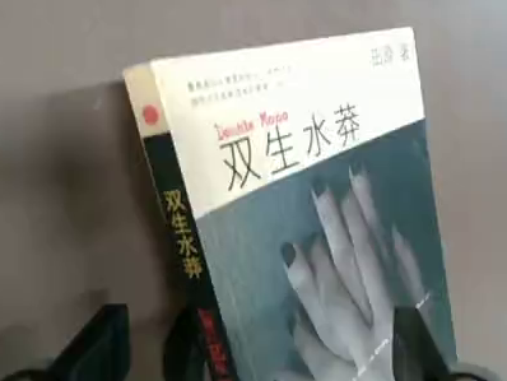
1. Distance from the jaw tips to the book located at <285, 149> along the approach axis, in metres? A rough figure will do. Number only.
0.04
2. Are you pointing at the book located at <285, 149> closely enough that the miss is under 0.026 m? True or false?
false
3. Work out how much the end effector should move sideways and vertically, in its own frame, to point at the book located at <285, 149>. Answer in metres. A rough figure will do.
right 0.01 / up 0.05
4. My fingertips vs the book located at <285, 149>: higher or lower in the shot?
lower
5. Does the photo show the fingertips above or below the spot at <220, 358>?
above
